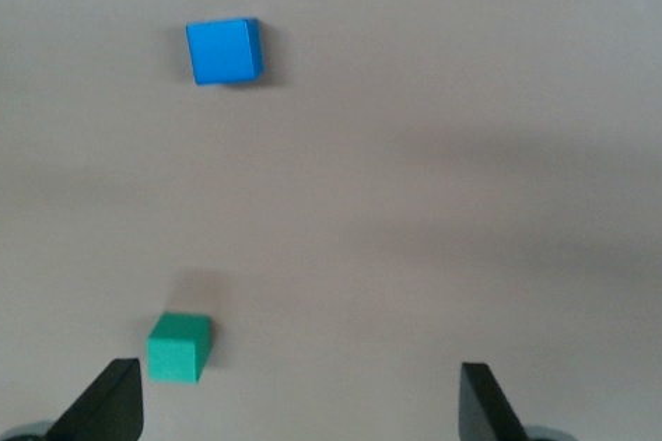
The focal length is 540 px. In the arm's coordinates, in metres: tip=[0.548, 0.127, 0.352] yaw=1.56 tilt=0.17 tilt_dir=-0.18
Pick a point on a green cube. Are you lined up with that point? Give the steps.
Green cube: at (178, 345)
Spot straight below the gripper: (337, 137)
Error right in the image: about -0.156 m
Error up in the image: about -0.196 m
Image right, in the arm's axes = (cos(yaw), sin(yaw)) = (cos(1.56), sin(1.56)) = (0.011, 1.000)
Image up, in the arm's axes = (-sin(yaw), cos(yaw)) = (-1.000, 0.011)
Move = error right * image right + error up * image up = -0.156 * (0.011, 1.000) + (-0.196) * (-1.000, 0.011) = (0.194, -0.158) m
New position = tip + move = (0.548, 0.127) + (0.194, -0.158) = (0.742, -0.031) m
Length of the move = sqrt(0.194^2 + (-0.158)^2) = 0.250 m
Lined up (within 0.02 m)? 0.250 >= 0.02, so no
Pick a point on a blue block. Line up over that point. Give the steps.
Blue block: at (224, 46)
Spot straight below the gripper: (337, 137)
Error right in the image: about -0.087 m
Error up in the image: about 0.085 m
Image right, in the arm's axes = (cos(yaw), sin(yaw)) = (cos(1.56), sin(1.56)) = (0.011, 1.000)
Image up, in the arm's axes = (-sin(yaw), cos(yaw)) = (-1.000, 0.011)
Move = error right * image right + error up * image up = -0.087 * (0.011, 1.000) + 0.085 * (-1.000, 0.011) = (-0.086, -0.086) m
New position = tip + move = (0.548, 0.127) + (-0.086, -0.086) = (0.462, 0.041) m
Length of the move = sqrt((-0.086)^2 + (-0.086)^2) = 0.122 m
Already lined up (within 0.02 m)? 0.122 >= 0.02, so no
